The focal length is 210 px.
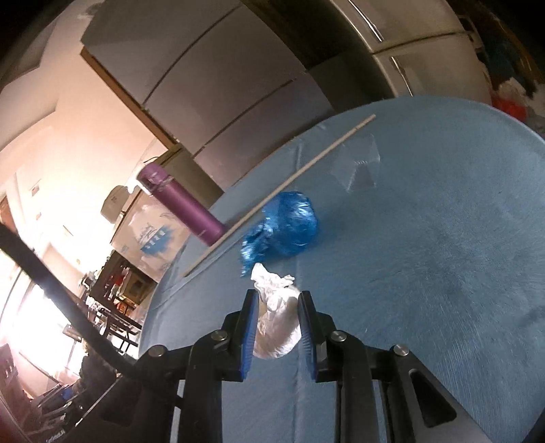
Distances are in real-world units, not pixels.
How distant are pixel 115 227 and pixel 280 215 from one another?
1558 millimetres

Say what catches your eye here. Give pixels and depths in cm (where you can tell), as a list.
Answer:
- clear plastic scrap (358, 163)
- white crumpled plastic wad (276, 320): 11.9 cm

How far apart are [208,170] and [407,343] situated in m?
0.89

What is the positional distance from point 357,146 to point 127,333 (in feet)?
9.49

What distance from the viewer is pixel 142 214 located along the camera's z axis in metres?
1.12

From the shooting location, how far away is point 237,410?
0.518 feet

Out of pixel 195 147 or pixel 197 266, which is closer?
pixel 197 266

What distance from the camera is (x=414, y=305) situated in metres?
0.13

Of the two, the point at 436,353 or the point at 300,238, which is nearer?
the point at 436,353

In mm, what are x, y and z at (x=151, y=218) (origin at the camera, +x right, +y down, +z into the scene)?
(-770, -143, 1133)

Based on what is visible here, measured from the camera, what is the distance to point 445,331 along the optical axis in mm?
102

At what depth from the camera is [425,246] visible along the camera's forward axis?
0.510ft

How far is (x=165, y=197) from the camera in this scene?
383 mm

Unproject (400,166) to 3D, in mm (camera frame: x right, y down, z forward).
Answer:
(172, -104, 240)

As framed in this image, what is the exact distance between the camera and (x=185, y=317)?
33.0 centimetres

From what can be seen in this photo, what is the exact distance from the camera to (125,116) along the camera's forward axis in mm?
1234

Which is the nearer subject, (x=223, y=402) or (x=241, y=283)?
(x=223, y=402)

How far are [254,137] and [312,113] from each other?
0.23 meters
